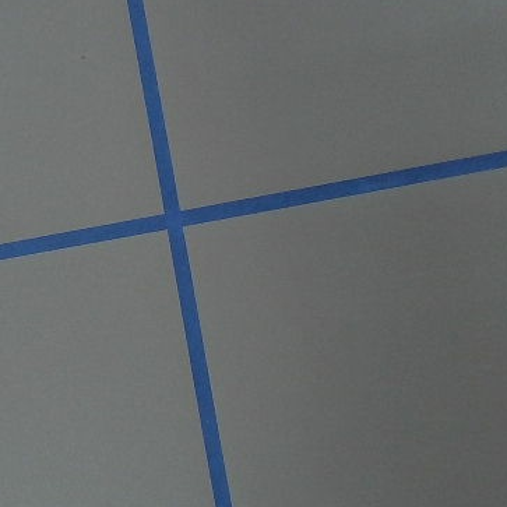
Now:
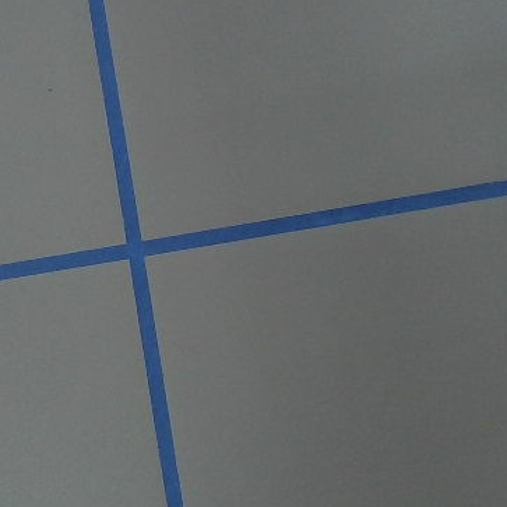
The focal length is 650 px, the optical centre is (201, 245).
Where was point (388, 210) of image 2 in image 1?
[436, 174]
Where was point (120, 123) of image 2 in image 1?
[156, 90]
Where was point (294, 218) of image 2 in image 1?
[337, 185]
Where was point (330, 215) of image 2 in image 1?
[374, 181]
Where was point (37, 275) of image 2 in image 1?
[73, 248]
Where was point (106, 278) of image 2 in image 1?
[144, 250]
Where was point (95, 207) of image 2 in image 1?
[132, 177]
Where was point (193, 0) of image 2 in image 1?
out of view
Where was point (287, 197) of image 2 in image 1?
[329, 163]
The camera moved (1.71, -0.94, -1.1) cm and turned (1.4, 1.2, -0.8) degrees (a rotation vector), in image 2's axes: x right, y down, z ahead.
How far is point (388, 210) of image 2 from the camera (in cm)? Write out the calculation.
In image 1: (436, 174)
Lens distortion: small
With the camera's turn undone = (436, 174) rotated by (-1.4, -1.2, 0.8) degrees = (421, 194)
Shift in x = 421 - 388 = 33 px
Pixels from centre = 421 - 201 = 220 px
Depth = (focal length · move right - pixels from centre · move ahead) / shift = (650 · 1.71 - 220 · (-1.1)) / 33 = (1111.5 - (-242)) / 33 = 1353.5 / 33 = 41.0 cm
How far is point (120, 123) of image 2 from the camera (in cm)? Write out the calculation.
In image 1: (156, 90)
Lens distortion: small
With the camera's turn undone = (156, 90) rotated by (-1.4, -1.2, 0.8) degrees = (145, 106)
Shift in x = 145 - 120 = 25 px
Pixels from centre = 145 - 201 = -56 px
Depth = (focal length · move right - pixels from centre · move ahead) / shift = (650 · 1.71 - (-56) · (-1.1)) / 25 = (1111.5 - 61.6) / 25 = 1049.9 / 25 = 42.0 cm
